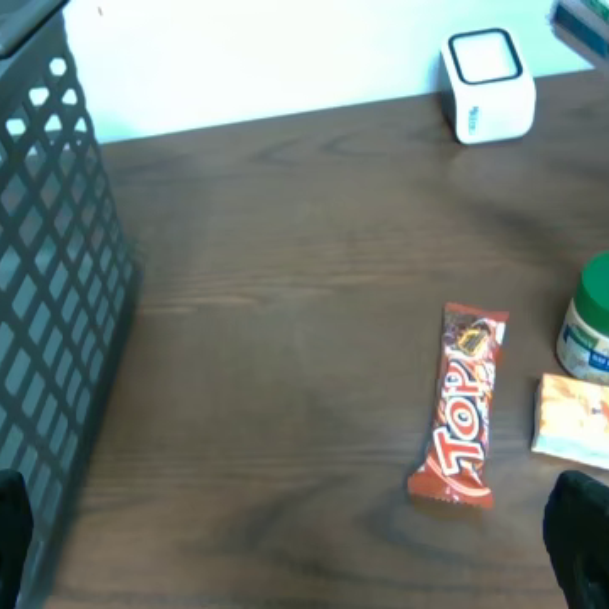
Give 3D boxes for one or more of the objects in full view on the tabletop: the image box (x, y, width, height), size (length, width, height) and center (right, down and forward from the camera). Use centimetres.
red chocolate bar: [408, 303, 100, 205], [16.8, 5.1, 2.4], [11.8, 6.6, 41.5] cm

